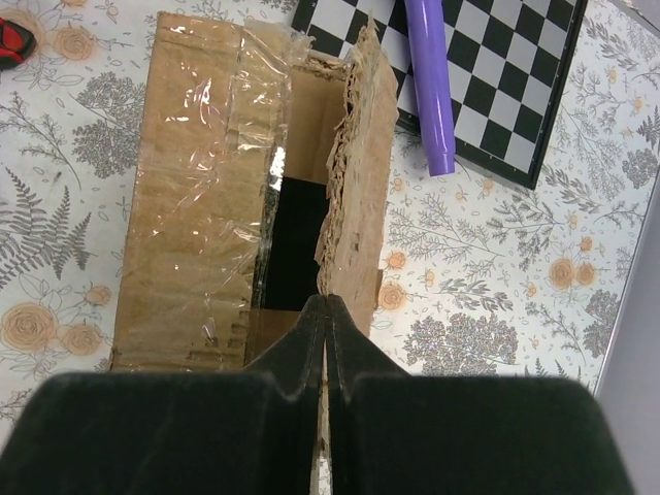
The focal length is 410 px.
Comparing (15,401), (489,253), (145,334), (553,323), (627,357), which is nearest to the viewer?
(145,334)

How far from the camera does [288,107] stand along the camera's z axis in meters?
0.16

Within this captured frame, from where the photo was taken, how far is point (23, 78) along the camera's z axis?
1.064 feet

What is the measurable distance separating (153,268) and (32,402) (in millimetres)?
129

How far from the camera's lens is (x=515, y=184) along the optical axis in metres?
0.48

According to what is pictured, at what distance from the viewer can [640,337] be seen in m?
0.54

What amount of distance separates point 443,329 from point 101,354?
13.49 inches

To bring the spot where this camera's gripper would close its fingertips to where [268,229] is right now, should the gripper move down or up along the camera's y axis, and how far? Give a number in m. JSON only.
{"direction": "up", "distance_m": 0.028}

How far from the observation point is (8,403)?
32.7cm

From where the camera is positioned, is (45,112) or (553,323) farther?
(553,323)

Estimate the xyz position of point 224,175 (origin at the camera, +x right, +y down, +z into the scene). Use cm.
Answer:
(-4.1, -3.0, 15.8)

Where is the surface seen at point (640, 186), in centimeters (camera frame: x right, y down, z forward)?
(42.4, -9.0, 54.7)

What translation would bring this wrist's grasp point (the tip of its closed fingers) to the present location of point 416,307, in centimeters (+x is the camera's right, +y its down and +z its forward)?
(9.5, 4.2, 29.3)

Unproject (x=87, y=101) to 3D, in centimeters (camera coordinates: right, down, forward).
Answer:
(-20.6, -12.7, 33.9)

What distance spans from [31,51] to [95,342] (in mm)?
244

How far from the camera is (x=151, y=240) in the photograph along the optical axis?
0.15 meters

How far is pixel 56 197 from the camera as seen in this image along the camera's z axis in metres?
0.33

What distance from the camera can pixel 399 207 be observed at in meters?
0.43

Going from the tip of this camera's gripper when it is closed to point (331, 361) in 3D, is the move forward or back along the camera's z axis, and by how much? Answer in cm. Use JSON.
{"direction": "back", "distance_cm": 6.0}

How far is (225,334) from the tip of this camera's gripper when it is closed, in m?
0.04

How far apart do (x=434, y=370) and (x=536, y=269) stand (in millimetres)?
181

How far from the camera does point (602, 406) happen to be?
1.806 ft

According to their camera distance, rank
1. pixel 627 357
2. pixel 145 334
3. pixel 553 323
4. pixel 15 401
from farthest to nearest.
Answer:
pixel 627 357
pixel 553 323
pixel 15 401
pixel 145 334

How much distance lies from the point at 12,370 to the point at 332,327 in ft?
1.14

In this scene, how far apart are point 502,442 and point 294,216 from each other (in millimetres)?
163

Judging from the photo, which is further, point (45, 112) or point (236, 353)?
point (45, 112)

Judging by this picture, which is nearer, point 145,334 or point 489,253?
point 145,334
